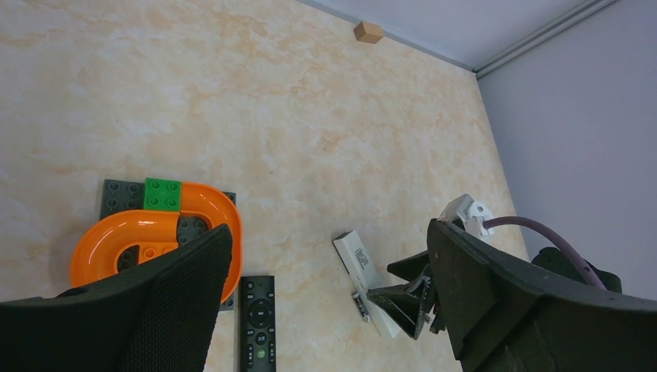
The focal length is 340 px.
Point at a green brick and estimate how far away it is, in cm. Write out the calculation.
Pixel: (160, 189)
Edges: (161, 210), (163, 179)
Size in the image = √((163 - 161)² + (210 - 179)²) = 31 px
True size ≈ 3.1 cm
Distance from the camera = focal length × true size / size in the image = 340 × 3.1 / 31 = 34.0 cm
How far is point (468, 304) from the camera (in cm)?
10.7
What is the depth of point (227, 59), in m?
0.441
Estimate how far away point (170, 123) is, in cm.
37.2
